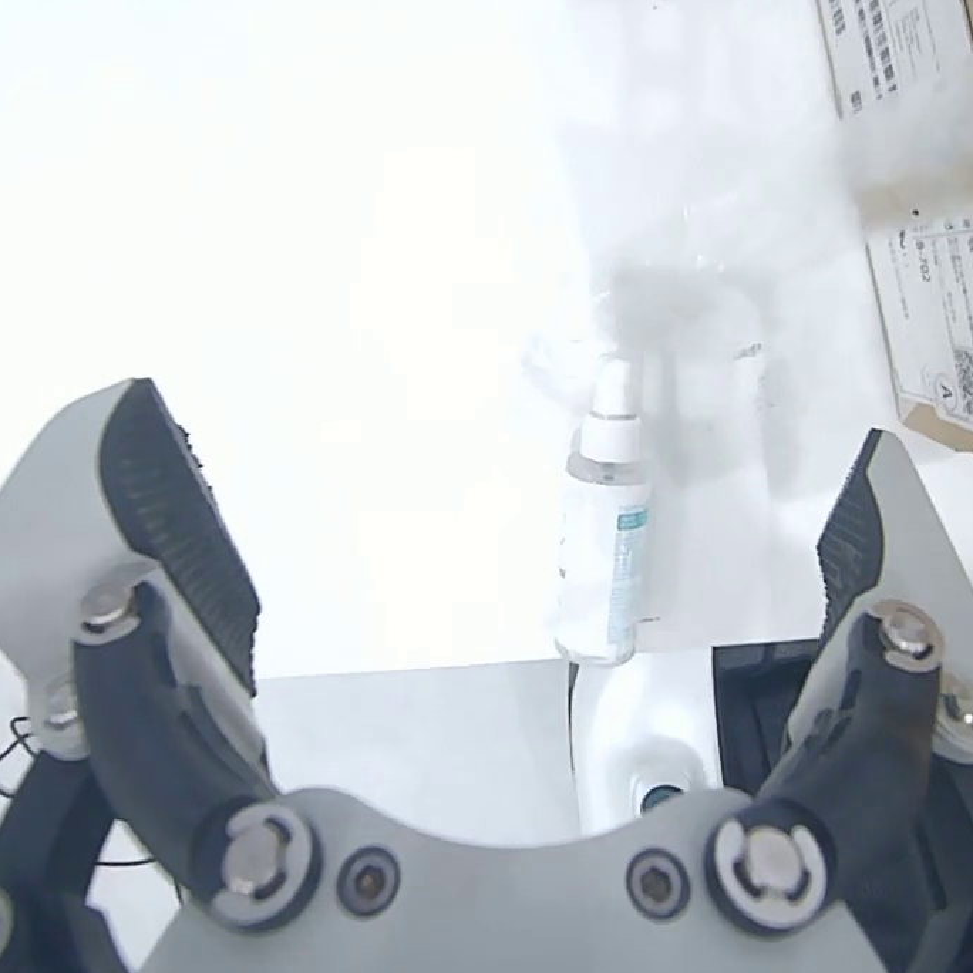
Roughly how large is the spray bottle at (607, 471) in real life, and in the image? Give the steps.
Actual span ≈ 14.0 cm
Edge pixels: (592, 664), (617, 355)
Apparent span = sqrt((617 - 592)^2 + (664 - 355)^2) = 310 px
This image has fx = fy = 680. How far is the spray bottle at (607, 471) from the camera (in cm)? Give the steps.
Distance = focal length * actual span / apparent span = 680 * 14.0 / 310 = 30.7 cm
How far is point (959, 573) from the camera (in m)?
0.095
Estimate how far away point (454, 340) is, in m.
0.319
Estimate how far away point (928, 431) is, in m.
0.286
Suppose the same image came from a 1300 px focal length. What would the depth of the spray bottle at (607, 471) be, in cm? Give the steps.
Distance = focal length * actual span / apparent span = 1300 * 14.0 / 310 = 58.7 cm
